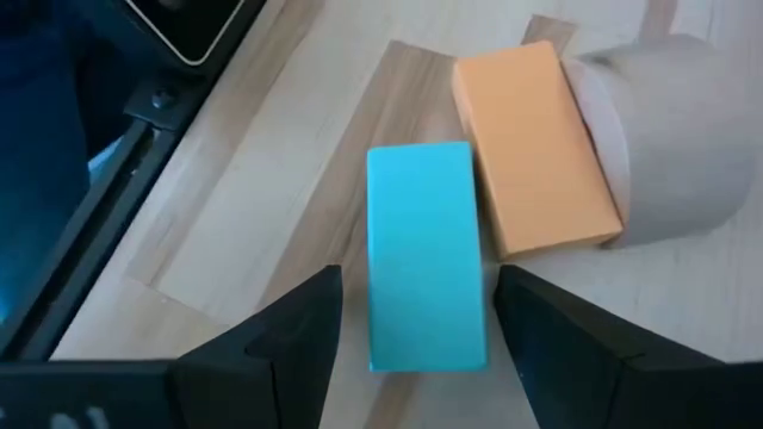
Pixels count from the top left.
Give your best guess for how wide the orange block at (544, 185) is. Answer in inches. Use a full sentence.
The estimated width of the orange block at (544, 185) is 1 inch.
